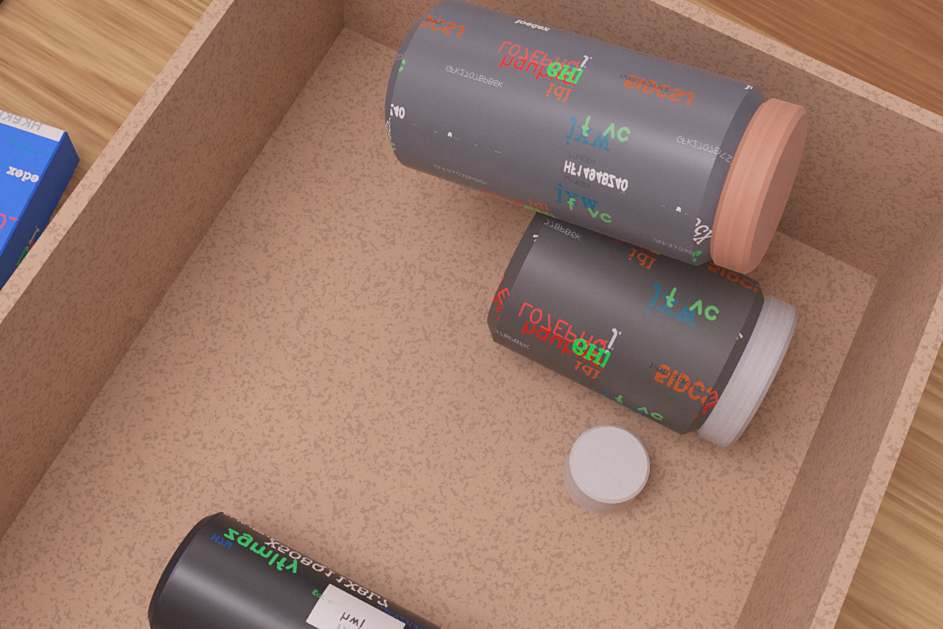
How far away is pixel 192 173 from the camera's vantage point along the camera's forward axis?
0.516 metres

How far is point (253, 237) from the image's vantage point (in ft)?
1.854

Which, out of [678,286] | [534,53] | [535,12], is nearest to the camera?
[534,53]

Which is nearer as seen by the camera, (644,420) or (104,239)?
(104,239)

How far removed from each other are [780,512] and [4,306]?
1.073 feet

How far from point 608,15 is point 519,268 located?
11.2cm

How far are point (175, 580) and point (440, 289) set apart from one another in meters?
0.181

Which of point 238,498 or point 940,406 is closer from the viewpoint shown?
point 238,498

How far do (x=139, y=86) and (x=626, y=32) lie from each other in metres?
0.240

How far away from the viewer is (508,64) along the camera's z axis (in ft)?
1.505

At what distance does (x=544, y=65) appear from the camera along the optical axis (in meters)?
0.456

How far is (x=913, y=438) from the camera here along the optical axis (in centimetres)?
55.4

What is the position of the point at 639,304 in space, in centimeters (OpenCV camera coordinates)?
(6.7, -0.4, 48.8)

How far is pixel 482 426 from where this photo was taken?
0.539 m

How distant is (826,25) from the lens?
5.633 feet

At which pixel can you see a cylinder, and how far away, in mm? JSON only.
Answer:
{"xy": [605, 469], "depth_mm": 512}

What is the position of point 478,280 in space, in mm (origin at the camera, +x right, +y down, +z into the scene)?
(3, -16, 565)

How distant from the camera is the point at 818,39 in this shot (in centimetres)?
170.7
